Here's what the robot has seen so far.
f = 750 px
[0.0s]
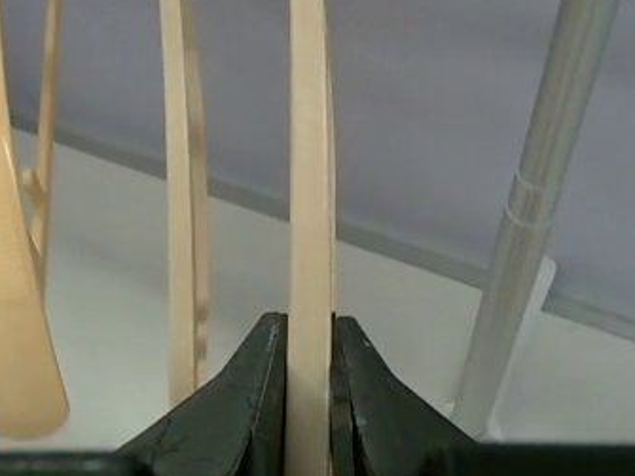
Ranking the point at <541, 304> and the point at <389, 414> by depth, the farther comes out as the point at <541, 304>.
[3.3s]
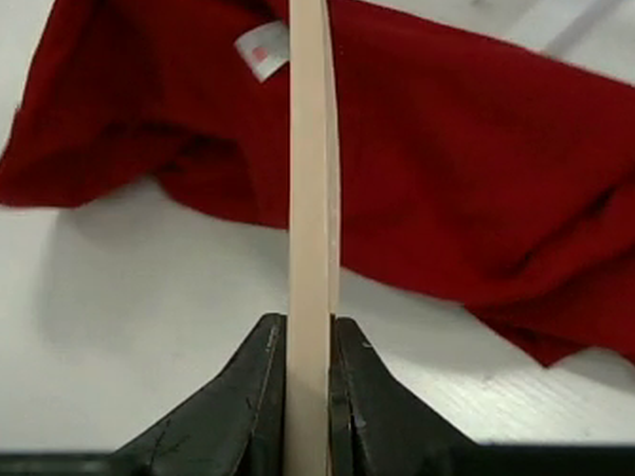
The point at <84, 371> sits 0.429 m from the camera.
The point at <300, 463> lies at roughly 0.106 m from the camera.
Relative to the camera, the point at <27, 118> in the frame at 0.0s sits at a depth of 0.760 m.
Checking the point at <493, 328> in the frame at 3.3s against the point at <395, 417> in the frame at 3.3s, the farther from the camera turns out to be the point at <493, 328> in the frame at 3.3s.
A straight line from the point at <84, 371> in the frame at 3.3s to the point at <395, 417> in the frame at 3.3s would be 0.371 m long.
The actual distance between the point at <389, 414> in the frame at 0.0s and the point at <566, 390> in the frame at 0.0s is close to 0.524 m.
